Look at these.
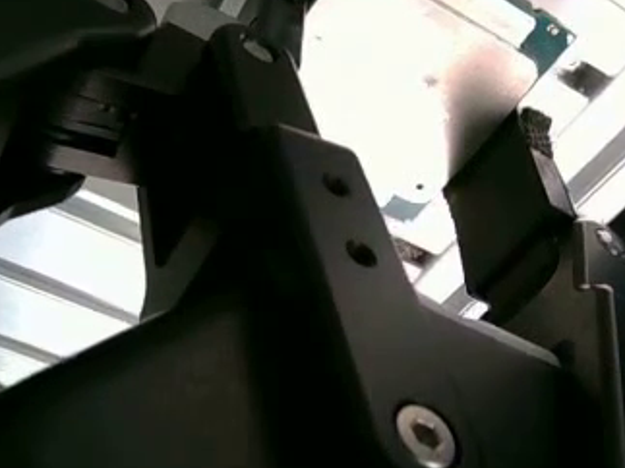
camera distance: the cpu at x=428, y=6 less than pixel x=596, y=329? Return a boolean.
false
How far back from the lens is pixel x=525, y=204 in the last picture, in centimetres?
about 14.4 centimetres
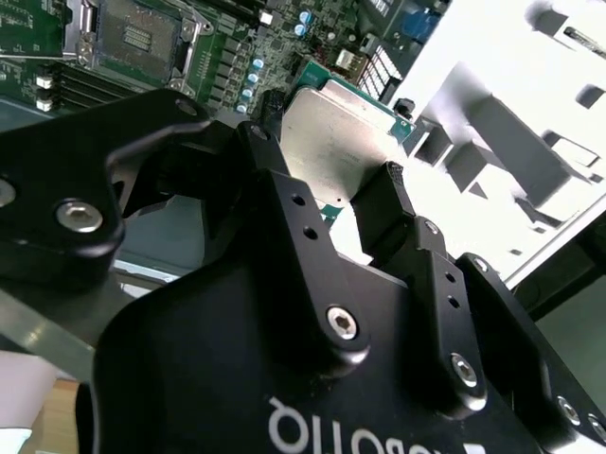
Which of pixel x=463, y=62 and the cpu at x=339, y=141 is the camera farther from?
pixel x=463, y=62
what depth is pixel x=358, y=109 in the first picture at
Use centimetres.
about 15.1 centimetres
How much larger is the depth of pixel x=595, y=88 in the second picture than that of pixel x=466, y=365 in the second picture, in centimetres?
about 25.6 centimetres
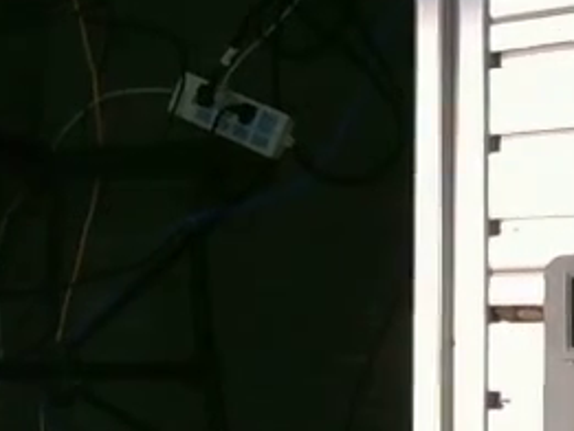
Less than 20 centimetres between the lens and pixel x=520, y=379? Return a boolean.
false
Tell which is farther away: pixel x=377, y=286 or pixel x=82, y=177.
pixel x=82, y=177
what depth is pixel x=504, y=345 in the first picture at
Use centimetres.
about 9.8 centimetres
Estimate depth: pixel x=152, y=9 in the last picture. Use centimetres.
about 167.2 centimetres
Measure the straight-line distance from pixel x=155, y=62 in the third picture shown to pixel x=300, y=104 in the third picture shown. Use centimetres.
about 32.8 centimetres
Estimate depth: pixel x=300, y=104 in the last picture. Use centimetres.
about 146.8 centimetres
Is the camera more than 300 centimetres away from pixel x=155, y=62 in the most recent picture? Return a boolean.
false
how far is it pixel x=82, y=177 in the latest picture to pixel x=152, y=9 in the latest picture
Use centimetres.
about 33.2 centimetres
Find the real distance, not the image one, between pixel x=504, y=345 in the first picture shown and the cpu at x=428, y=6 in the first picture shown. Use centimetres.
about 6.9 centimetres
